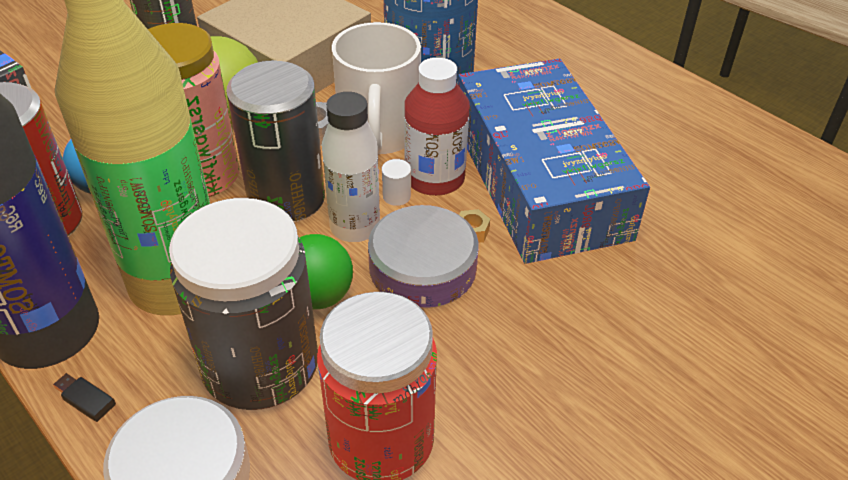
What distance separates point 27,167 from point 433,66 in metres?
0.31

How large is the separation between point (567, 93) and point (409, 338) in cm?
34.3

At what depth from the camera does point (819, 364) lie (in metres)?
0.61

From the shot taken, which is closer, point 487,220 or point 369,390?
point 369,390

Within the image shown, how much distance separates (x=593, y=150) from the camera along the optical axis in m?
0.68

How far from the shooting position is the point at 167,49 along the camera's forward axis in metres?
0.65

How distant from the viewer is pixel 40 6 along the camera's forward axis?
946 mm

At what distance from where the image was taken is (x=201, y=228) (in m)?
0.52

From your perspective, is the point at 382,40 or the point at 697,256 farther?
the point at 382,40

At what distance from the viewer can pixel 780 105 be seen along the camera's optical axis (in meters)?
2.32

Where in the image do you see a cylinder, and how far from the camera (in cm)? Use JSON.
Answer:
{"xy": [396, 182], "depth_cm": 70.6}

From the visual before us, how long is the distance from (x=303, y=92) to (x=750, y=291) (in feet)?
1.24

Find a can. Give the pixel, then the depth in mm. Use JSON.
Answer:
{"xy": [278, 136], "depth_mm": 638}

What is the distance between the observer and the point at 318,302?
24.24 inches

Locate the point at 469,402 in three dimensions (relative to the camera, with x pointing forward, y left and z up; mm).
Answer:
(588, -32, -113)

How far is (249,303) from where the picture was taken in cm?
50.3

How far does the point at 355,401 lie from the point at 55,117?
19.72 inches

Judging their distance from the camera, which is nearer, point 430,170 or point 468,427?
point 468,427

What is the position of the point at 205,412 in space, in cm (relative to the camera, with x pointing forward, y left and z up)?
(53.9, 13.9, -11.0)
